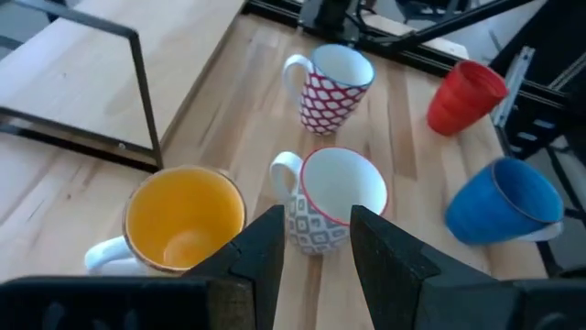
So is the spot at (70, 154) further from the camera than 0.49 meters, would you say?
no

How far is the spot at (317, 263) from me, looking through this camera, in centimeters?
It's 32.8 centimeters away.

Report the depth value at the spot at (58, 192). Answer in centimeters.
Around 30.1 centimeters.

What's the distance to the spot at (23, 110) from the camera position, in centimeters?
The camera is 29.4 centimeters from the spot at (23, 110).

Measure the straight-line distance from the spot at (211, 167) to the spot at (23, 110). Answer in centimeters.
approx 19.3 centimeters

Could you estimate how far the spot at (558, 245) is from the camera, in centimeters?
Estimated at 43.9 centimeters.

